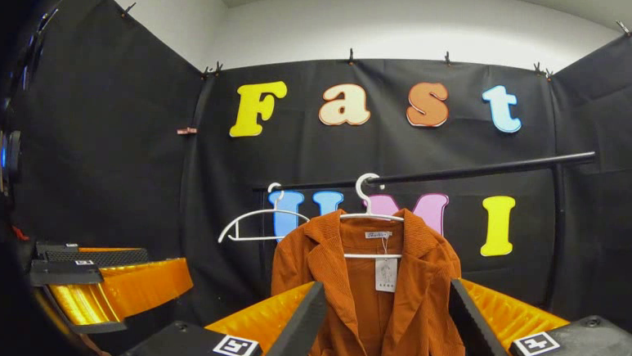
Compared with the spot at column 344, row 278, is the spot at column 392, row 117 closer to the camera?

No

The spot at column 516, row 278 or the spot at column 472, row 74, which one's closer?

The spot at column 516, row 278

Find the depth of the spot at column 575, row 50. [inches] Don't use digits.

Forty-four inches

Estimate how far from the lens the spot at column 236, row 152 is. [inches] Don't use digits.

Forty-seven inches

